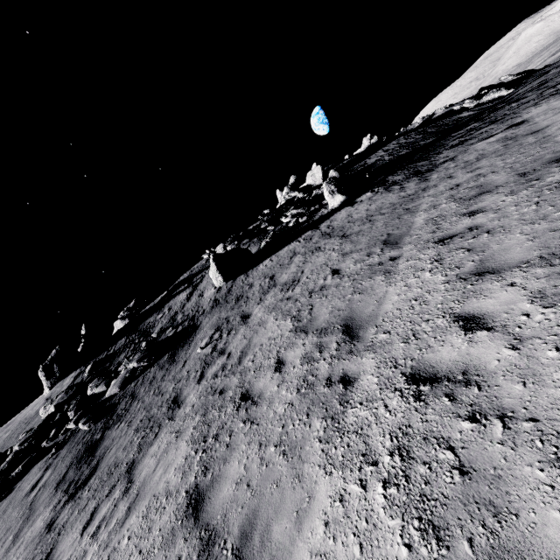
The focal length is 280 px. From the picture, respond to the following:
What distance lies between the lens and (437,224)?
7539 mm

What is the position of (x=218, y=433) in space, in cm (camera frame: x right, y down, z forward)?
(-129, 320, 584)

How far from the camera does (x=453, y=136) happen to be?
18.7 meters

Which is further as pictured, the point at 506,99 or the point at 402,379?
the point at 506,99

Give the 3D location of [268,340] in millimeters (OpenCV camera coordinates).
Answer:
(-349, 1797, 8273)

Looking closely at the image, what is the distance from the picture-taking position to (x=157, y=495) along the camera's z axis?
17.8ft

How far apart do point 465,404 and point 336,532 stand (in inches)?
70.7

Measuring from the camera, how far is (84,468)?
930 centimetres

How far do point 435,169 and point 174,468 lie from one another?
51.2 feet

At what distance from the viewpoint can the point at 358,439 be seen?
3.47m

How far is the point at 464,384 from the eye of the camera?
120 inches

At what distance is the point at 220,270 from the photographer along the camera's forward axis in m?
17.4

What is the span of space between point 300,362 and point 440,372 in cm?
316

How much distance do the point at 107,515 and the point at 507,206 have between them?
1091cm

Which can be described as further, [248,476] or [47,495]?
[47,495]

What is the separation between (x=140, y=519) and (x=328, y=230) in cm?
1353

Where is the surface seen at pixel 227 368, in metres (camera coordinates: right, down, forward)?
(-1.64, 2.75, 8.66)

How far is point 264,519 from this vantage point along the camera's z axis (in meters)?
3.46

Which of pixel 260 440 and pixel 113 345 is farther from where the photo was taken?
pixel 113 345

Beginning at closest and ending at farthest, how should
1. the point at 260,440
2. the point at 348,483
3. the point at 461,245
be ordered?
the point at 348,483
the point at 260,440
the point at 461,245

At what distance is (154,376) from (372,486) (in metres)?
11.8

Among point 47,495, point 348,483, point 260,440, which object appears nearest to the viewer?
point 348,483

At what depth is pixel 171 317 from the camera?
18344 mm
